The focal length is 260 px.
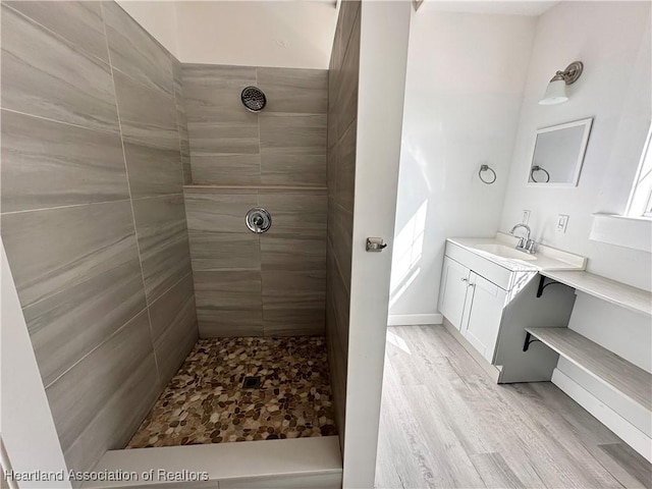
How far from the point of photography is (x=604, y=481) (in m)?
1.31

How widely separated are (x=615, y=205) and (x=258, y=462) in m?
2.48

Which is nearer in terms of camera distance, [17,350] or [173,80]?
[17,350]

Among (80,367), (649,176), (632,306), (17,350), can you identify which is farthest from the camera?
(649,176)

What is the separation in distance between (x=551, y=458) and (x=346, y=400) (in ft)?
4.30

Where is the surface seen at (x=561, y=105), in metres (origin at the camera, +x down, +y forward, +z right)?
(-1.03, 1.92, 1.74)

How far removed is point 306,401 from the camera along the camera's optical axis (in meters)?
1.51

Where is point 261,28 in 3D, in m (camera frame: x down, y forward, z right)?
(-1.55, 1.86, -0.46)

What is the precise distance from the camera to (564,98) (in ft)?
5.96

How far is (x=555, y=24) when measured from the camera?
197 centimetres

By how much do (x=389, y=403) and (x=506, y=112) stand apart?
2572mm

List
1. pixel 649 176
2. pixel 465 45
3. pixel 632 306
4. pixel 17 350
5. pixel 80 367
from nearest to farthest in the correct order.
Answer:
pixel 17 350
pixel 80 367
pixel 632 306
pixel 649 176
pixel 465 45

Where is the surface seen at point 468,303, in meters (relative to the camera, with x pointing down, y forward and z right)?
(0.50, 2.20, 1.20)

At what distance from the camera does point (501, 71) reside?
221 centimetres

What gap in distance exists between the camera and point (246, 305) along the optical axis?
2072 millimetres

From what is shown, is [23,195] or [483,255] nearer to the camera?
[23,195]

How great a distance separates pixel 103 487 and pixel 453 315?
8.20ft

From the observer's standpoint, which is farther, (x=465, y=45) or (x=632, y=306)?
(x=465, y=45)

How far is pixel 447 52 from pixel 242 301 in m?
2.64

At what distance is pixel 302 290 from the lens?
6.82 feet

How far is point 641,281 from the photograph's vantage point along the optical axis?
1477 millimetres

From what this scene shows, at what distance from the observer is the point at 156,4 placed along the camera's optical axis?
5.02ft

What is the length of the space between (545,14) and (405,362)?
2.98 meters
